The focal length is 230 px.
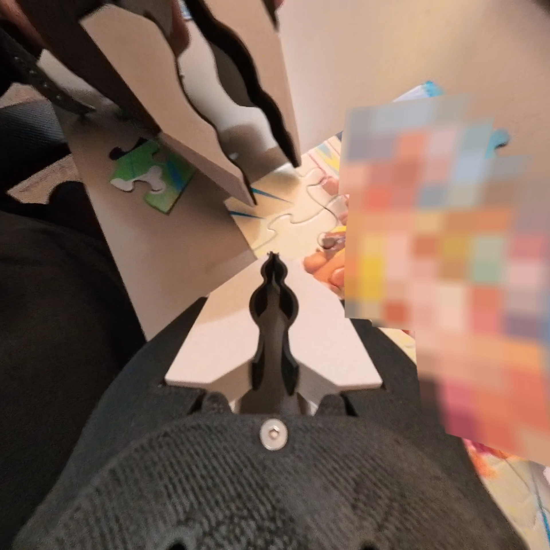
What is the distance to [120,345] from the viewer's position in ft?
0.488

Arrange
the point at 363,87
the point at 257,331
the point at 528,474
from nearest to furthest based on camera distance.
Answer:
1. the point at 257,331
2. the point at 528,474
3. the point at 363,87

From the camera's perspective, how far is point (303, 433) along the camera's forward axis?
5.0cm

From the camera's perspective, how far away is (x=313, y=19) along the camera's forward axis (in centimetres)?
19.1

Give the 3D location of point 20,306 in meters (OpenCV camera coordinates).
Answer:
(-0.140, 0.017, 0.127)

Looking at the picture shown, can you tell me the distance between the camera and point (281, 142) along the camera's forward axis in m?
0.145

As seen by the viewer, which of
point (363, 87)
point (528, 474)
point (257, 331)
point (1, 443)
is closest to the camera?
point (257, 331)

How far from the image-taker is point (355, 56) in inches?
7.14

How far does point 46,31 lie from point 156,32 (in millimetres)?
38

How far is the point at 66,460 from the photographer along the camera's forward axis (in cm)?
11.3

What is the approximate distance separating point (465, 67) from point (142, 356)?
273 mm

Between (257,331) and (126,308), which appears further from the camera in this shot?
(126,308)

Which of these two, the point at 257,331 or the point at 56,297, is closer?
the point at 257,331

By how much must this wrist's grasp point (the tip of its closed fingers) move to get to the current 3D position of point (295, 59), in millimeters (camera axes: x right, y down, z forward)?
(17, -159, 33)

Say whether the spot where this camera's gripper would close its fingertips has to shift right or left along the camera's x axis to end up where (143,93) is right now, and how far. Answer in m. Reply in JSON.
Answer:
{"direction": "left", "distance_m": 0.057}

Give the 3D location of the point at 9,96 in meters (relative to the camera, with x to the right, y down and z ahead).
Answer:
(-1.234, -0.830, 1.071)

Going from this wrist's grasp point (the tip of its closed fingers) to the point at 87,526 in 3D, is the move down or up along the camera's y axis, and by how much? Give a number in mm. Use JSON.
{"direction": "down", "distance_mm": 56}

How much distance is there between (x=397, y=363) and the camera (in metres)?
0.069

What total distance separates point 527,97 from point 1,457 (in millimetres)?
364

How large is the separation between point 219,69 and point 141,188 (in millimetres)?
98

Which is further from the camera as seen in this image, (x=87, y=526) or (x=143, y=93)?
(x=143, y=93)

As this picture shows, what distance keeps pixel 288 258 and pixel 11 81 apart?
9.54 inches

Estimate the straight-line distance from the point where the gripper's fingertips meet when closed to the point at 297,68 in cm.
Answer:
15.5

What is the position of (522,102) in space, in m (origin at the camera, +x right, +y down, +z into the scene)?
(0.173, -0.121, 0.161)

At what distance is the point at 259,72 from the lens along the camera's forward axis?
11.8cm

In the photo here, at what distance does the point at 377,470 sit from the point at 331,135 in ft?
0.625

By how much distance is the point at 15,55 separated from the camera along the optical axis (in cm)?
14.3
